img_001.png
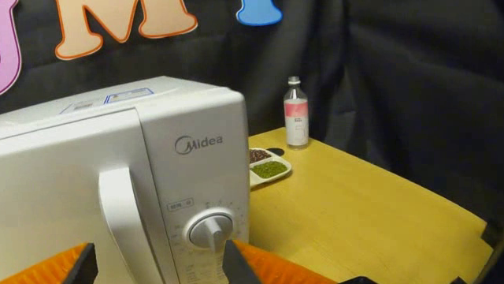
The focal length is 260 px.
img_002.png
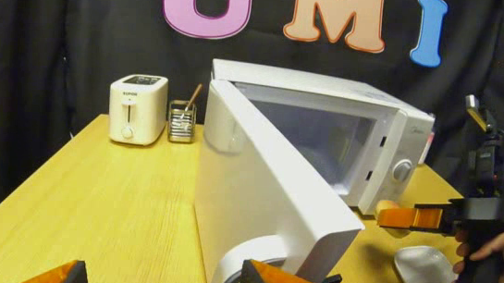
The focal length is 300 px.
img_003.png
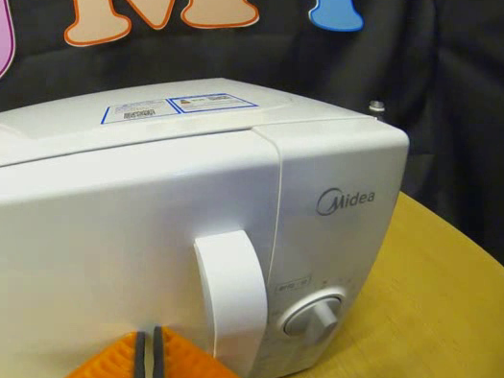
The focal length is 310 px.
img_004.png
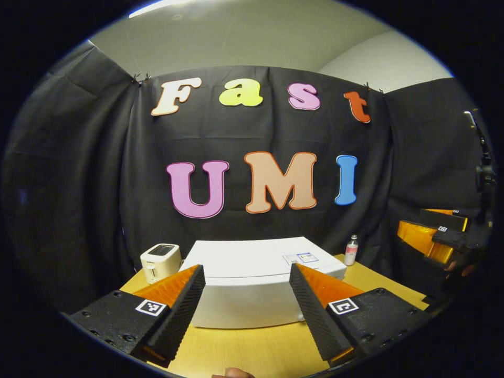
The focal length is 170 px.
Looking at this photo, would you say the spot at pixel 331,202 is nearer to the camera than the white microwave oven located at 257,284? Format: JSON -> {"result": false}
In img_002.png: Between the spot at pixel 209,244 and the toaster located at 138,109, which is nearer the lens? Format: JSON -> {"result": "spot at pixel 209,244"}
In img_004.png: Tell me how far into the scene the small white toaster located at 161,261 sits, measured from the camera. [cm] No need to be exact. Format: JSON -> {"result_cm": 47}
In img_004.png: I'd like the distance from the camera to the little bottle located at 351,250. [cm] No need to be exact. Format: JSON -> {"result_cm": 63}
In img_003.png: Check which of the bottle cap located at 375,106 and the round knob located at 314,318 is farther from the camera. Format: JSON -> {"result": "bottle cap"}
